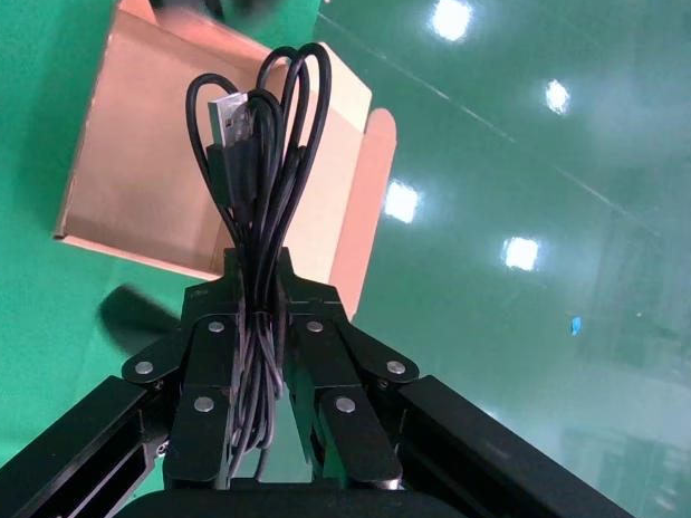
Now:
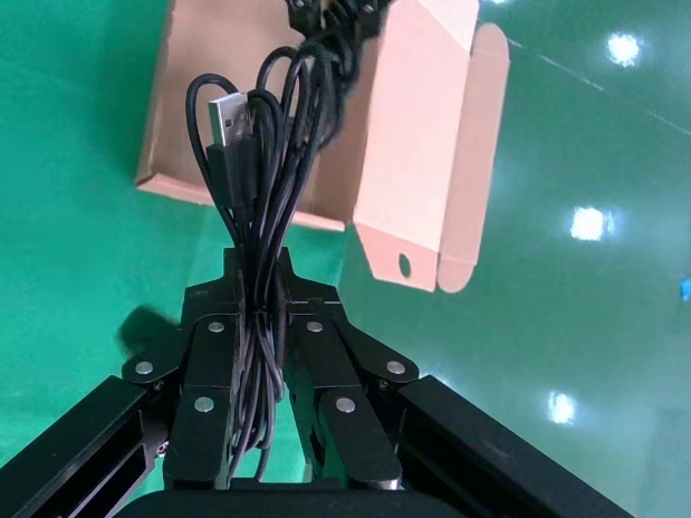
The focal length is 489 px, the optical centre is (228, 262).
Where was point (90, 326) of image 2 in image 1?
[3, 356]
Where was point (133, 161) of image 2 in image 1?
[51, 216]
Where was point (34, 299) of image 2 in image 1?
out of view
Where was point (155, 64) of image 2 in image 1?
[78, 132]
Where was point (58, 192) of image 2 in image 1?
out of view
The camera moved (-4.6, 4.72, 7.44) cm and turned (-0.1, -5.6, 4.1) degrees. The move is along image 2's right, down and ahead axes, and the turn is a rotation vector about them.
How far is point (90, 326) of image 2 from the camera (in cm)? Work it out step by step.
In image 1: (3, 356)
Lens distortion: small
Without the rotation = (3, 356) rotated by (0.1, 5.6, -4.1) degrees = (65, 365)
Parallax in y = 365 - 326 = 39 px
Pixels from centre = 365 - 262 = 103 px
Depth = (focal length * move down - pixels from centre * move ahead) / parallax = (489 * 4.72 - 103 * 7.44) / 39 = (2308.08 - 766.32) / 39 = 1541.76 / 39 = 39.5 cm
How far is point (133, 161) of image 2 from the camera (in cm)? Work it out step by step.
In image 1: (51, 216)
Lens distortion: small
Without the rotation = (51, 216) rotated by (0.1, 5.6, -4.1) degrees = (101, 227)
Parallax in y = 227 - 161 = 66 px
Pixels from centre = 227 - 262 = -35 px
Depth = (focal length * move down - pixels from centre * move ahead) / parallax = (489 * 4.72 - (-35) * 7.44) / 66 = (2308.08 - (-260.4)) / 66 = 2568.48 / 66 = 38.9 cm
